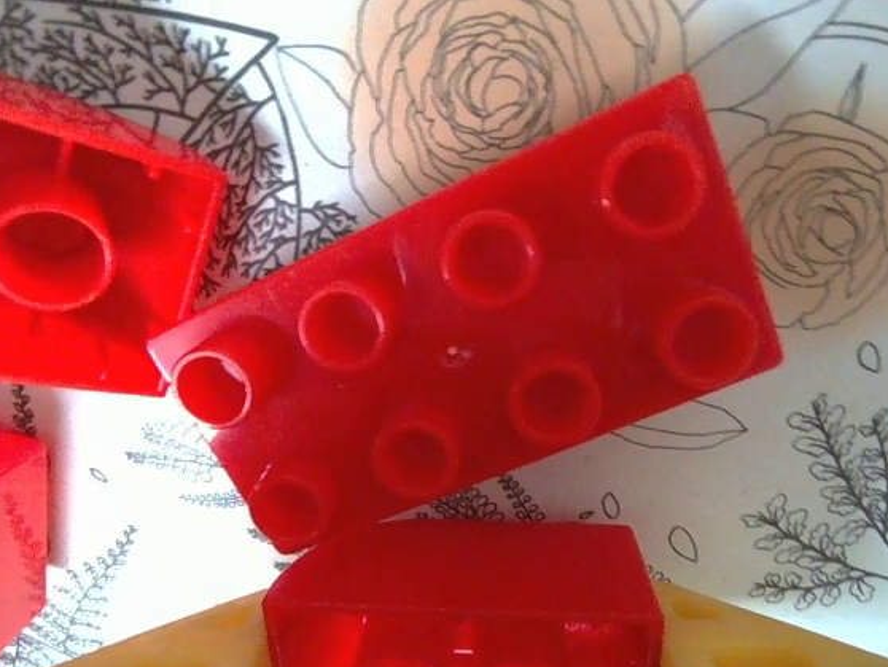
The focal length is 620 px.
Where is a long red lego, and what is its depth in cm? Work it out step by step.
Location: (478, 346)
Edges: (222, 461), (739, 215)
Span in the image = sqrt((739 - 222)^2 + (461 - 215)^2) = 573 px
True span: about 6.2 cm
Depth = focal length * true span / span in the image = 620 * 6.2 / 573 = 6.7 cm
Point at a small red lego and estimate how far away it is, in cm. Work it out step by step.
Location: (463, 594)
Edges: (268, 640), (661, 640)
Span in the image = 661 - 268 = 393 px
True span: about 4.6 cm
Depth = focal length * true span / span in the image = 620 * 4.6 / 393 = 7.3 cm
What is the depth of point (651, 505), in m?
0.093
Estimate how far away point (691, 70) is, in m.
0.073
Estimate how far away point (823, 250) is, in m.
0.079
